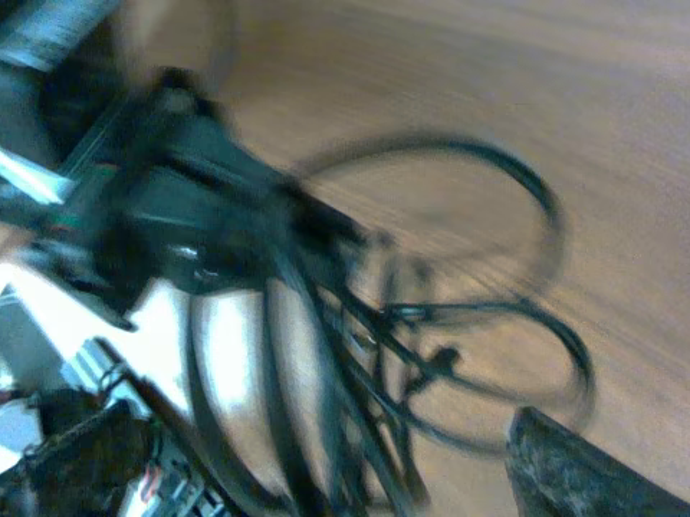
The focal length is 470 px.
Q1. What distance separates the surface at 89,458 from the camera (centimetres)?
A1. 7.3 centimeters

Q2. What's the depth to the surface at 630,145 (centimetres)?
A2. 45.4 centimeters

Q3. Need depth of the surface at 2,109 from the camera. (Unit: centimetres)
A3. 13.0 centimeters

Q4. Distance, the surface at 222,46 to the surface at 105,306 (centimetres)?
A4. 70.1 centimeters

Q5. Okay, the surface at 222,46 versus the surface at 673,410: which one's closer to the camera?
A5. the surface at 673,410

